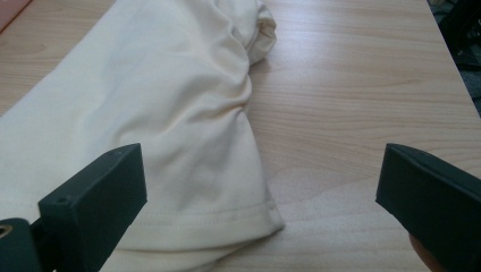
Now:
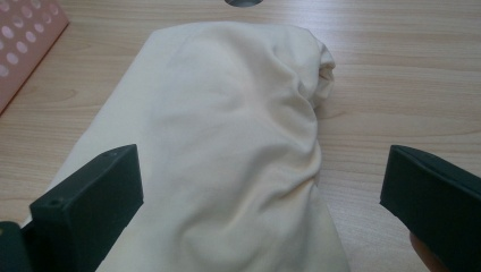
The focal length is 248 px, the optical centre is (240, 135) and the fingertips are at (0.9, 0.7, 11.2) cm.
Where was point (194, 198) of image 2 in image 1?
[134, 109]
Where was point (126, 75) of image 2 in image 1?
[91, 30]
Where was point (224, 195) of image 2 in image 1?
[159, 108]
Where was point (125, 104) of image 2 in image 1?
[87, 53]
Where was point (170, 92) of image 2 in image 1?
[127, 40]
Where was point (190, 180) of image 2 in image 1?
[132, 97]
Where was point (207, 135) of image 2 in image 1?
[151, 67]
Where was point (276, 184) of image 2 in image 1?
[206, 105]
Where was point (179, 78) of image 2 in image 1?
[136, 29]
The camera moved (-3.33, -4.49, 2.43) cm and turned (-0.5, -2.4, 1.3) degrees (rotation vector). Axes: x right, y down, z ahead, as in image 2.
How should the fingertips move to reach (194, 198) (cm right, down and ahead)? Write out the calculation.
Match in image 1: (134, 109)
Lens distortion: small
With the camera's turn undone = (134, 109) rotated by (0.5, 2.4, -1.3) degrees = (145, 110)
Shift in y = 110 − 198 = -88 px
Pixels from centre = 110 − 135 = -25 px
Depth = (focal length × move down − pixels from centre × move ahead) / shift = (248 × (-4.49) − (-25) × 2.43) / (-88) = (-1113.52 − (-60.75)) / (-88) = -1052.77 / (-88) = 12.0 cm
Right of the camera = (x − centre x) × depth / focal length = (194 − 240) × 12.0 / 248 = -2.2 cm
Down from the camera = (y − centre y) × depth / focal length = (198 − 135) × 12.0 / 248 = 3.0 cm
Offset = (right, down, depth) − fingertips = (-2.2, 3.0, 12.0) − (0.9, 0.7, 11.2) = (-3.1, 2.3, 0.8) cm
Between the fingers? no
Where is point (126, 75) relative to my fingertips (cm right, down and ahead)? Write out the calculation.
Match in image 1: (91, 30)
Lens distortion: small
With the camera's turn undone = (91, 30) rotated by (0.5, 2.4, -1.3) degrees = (102, 33)
Shift in y = 33 − 75 = -42 px
Pixels from centre = 33 − 135 = -102 px
Depth = (focal length × move down − pixels from centre × move ahead) / shift = (248 × (-4.49) − (-102) × 2.43) / (-42) = (-1113.52 − (-247.86)) / (-42) = -865.66 / (-42) = 20.6 cm
Right of the camera = (x − centre x) × depth / focal length = (126 − 240) × 20.6 / 248 = -9.5 cm
Down from the camera = (y − centre y) × depth / focal length = (75 − 135) × 20.6 / 248 = -5.0 cm
Offset = (right, down, depth) − fingertips = (-9.5, -5.0, 20.6) − (0.9, 0.7, 11.2) = (-10.4, -5.7, 9.4) cm
Between the fingers? no
